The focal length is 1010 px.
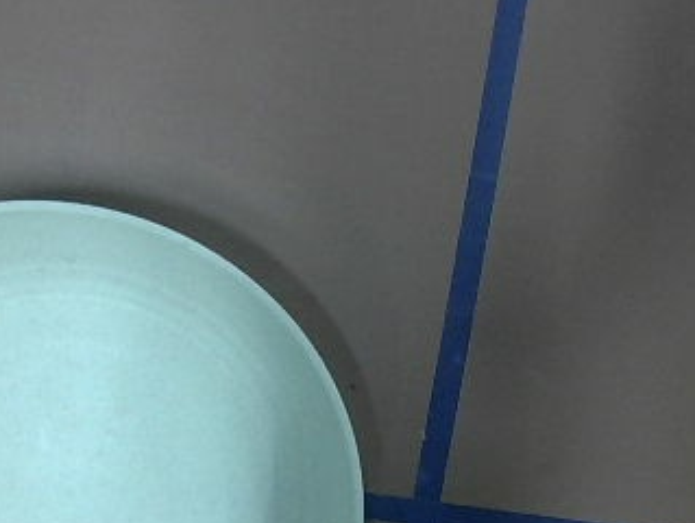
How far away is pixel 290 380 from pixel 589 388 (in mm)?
107

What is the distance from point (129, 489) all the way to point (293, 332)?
0.085m

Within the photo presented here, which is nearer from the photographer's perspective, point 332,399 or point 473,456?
point 332,399

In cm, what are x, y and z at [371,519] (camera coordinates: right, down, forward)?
(0.8, 9.3, 35.8)

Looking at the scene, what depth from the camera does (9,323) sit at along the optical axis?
1.140 feet

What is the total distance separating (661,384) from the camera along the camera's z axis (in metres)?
0.356

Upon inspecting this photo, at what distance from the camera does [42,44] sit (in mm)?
346

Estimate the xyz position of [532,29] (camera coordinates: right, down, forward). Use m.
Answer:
(0.063, -0.079, 0.347)

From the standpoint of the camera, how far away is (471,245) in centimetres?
35.1

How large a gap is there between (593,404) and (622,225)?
0.213ft

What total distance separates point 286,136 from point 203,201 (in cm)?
3.5

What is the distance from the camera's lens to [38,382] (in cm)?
34.9

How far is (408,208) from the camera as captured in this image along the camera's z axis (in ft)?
1.149

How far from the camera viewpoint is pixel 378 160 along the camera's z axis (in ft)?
1.145

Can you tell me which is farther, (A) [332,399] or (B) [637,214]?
(B) [637,214]

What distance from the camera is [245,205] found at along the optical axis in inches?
13.76

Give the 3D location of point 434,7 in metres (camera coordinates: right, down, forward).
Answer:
(0.030, -0.085, 0.346)

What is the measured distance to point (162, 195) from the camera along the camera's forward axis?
349 mm

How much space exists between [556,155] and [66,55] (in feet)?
0.543

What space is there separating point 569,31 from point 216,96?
0.121 meters
